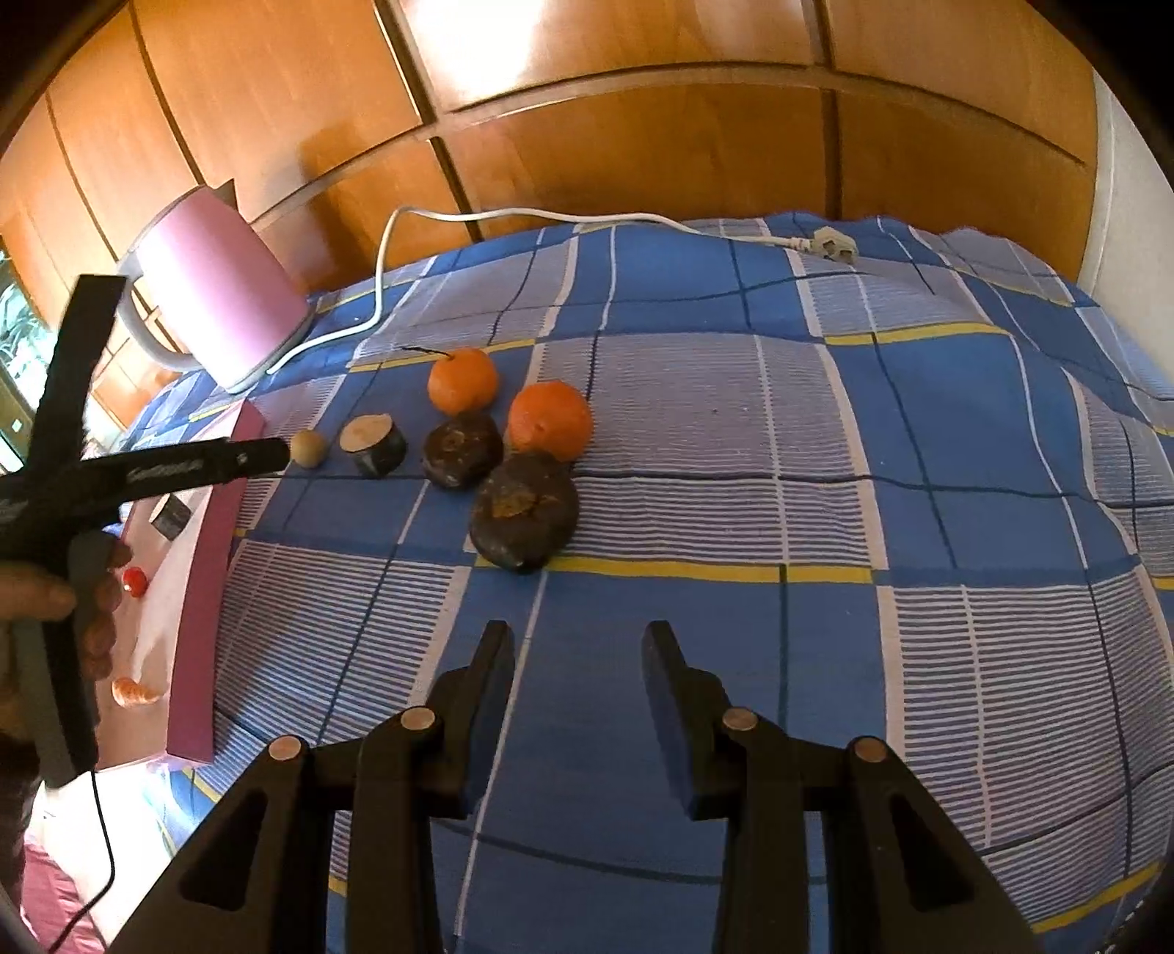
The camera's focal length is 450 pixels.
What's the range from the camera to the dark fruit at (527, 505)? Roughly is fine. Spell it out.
Seventeen centimetres
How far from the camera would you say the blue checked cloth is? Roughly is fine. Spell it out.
Sixteen centimetres
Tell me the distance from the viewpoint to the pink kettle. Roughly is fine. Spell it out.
Thirty centimetres
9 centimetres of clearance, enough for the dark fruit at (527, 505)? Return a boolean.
True
